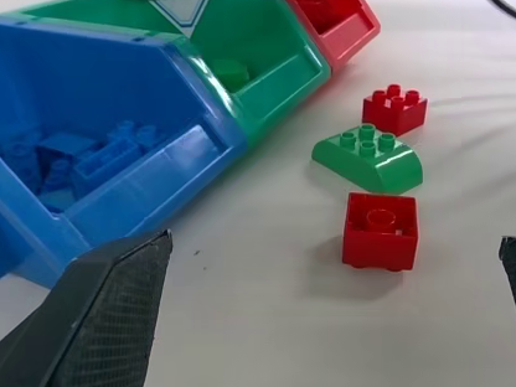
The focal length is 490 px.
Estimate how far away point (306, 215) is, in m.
0.264
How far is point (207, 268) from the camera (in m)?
0.232
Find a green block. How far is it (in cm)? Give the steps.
Location: (367, 155)
Edges: (334, 137), (418, 184)
Size in pixels = sqrt((418 - 334)**2 + (184 - 137)**2) = 96 px
True size ~ 5.7 cm
Depth = focal length * true size / size in pixels = 490 * 5.7 / 96 = 29.1 cm
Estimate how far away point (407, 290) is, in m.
0.215
